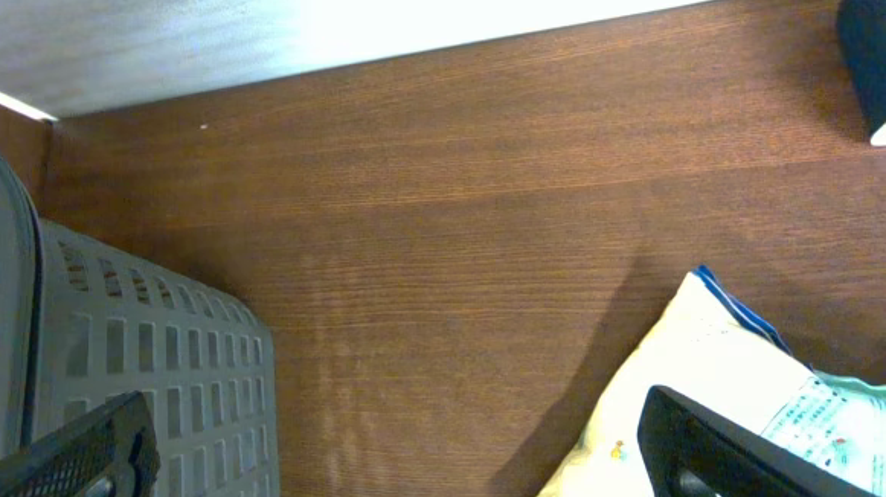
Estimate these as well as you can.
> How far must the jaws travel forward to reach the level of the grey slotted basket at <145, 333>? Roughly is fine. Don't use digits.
Seven inches.
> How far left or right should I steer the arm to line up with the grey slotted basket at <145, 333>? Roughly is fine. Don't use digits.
Six inches to the left.
